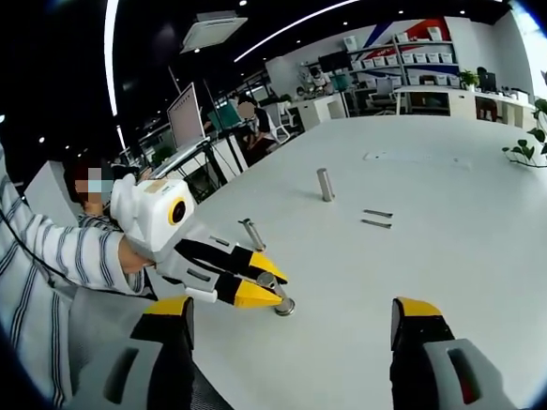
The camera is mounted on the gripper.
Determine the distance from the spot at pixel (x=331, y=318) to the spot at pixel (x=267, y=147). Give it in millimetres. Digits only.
2543
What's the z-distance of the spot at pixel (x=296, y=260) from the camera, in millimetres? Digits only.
291
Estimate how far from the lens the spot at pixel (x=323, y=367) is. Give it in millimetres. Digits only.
144
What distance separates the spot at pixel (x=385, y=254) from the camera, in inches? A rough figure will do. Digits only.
9
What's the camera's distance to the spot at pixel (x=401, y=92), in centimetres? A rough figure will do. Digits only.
208
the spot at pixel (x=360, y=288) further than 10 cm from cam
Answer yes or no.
yes
